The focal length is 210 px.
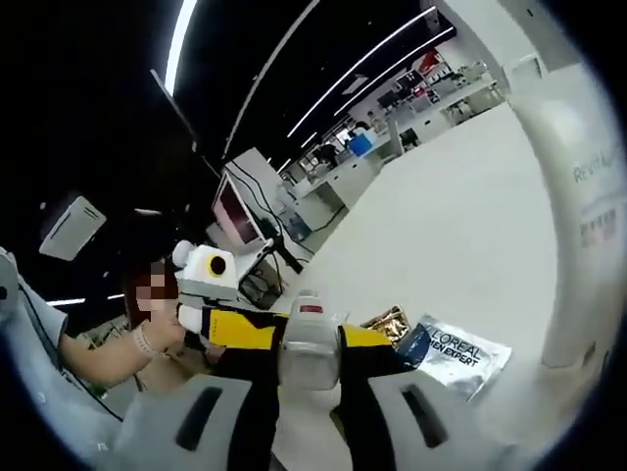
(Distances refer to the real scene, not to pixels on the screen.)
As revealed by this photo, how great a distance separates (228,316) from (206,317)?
2.4cm

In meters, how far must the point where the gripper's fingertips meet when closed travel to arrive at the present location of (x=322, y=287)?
0.325

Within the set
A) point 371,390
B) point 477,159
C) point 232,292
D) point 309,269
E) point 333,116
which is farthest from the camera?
point 333,116

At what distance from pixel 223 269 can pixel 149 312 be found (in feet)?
0.423

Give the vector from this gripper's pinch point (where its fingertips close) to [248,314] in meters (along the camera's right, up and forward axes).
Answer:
(-0.076, -0.027, 0.069)

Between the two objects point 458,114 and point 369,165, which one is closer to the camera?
point 369,165

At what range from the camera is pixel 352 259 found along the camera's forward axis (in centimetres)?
45.8

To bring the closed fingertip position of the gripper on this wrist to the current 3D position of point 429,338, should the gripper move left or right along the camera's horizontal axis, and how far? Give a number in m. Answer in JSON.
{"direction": "right", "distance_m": 0.112}

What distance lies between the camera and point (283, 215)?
4.023 meters

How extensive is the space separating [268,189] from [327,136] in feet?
7.296

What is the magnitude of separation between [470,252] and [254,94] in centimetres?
361.9

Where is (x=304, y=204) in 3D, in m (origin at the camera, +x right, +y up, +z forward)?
(-0.124, 0.563, 3.751)

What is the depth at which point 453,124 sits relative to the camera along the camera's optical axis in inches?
69.95

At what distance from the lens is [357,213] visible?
70.7cm

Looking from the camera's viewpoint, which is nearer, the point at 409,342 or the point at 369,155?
the point at 409,342

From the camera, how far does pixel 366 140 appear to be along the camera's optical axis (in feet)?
8.637

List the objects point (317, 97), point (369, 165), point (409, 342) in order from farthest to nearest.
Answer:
point (317, 97) → point (369, 165) → point (409, 342)

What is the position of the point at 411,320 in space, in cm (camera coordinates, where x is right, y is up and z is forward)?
(12.0, -10.1, 21.0)

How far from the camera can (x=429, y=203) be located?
0.396 metres

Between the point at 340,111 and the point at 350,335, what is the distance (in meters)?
5.730

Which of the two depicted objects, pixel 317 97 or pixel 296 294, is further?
pixel 317 97

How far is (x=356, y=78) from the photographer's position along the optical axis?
13.337ft

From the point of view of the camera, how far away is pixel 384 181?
80.6cm

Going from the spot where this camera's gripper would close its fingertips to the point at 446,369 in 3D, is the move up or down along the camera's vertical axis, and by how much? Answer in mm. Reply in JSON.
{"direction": "down", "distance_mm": 64}

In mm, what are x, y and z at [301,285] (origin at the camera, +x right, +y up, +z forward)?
(-26, -131, 534)

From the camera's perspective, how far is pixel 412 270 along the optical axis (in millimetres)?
281

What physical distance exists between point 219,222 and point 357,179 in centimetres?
225.4
